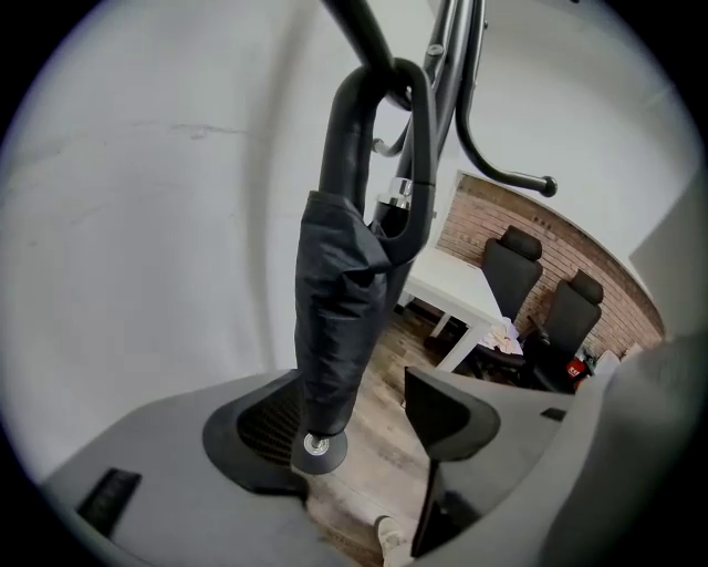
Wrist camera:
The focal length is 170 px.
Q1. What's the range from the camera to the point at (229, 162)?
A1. around 8 inches

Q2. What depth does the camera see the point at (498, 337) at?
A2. around 35 inches

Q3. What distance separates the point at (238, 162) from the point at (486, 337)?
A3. around 54 inches

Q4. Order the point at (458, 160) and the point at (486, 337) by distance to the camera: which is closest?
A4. the point at (486, 337)

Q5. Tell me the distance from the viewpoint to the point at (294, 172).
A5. around 12 inches

